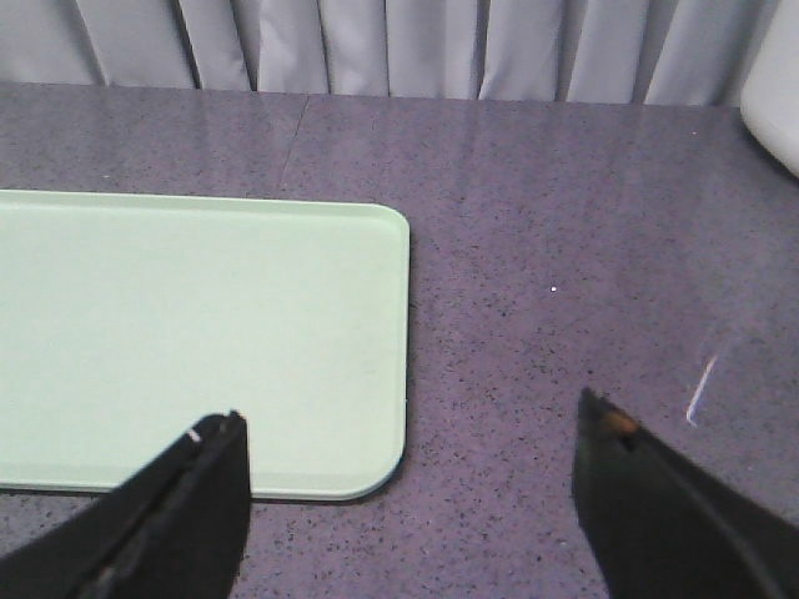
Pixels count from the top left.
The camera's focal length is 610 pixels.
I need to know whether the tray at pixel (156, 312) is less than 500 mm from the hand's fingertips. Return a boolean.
True
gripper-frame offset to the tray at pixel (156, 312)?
Left: 167 mm; down: 93 mm; forward: 285 mm
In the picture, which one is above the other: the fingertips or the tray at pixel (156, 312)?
The tray at pixel (156, 312)
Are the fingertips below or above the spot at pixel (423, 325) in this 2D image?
Below
